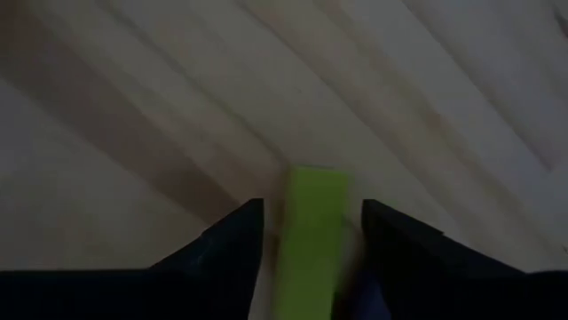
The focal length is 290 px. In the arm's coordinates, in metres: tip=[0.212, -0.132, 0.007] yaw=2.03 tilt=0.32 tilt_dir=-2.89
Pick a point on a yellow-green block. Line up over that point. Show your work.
Yellow-green block: pixel (314, 233)
Going straight down, the gripper lands at: (311, 208)
Error right in the picture: about 0.001 m
Error up in the picture: about -0.011 m
Picture right, in the arm's axes = (cos(yaw), sin(yaw)) = (cos(2.03), sin(2.03)) = (-0.443, 0.896)
Picture up, in the arm's axes = (-sin(yaw), cos(yaw)) = (-0.896, -0.443)
Move = error right * picture right + error up * picture up = 0.001 * (-0.443, 0.896) + (-0.011) * (-0.896, -0.443) = (0.009, 0.006) m
Target = tip + move = (0.212, -0.132) + (0.009, 0.006) = (0.221, -0.126) m
Length of the move = sqrt(0.009^2 + 0.006^2) = 0.011 m
Lined up to begin with (within 0.02 m)? 0.011 < 0.02, so yes
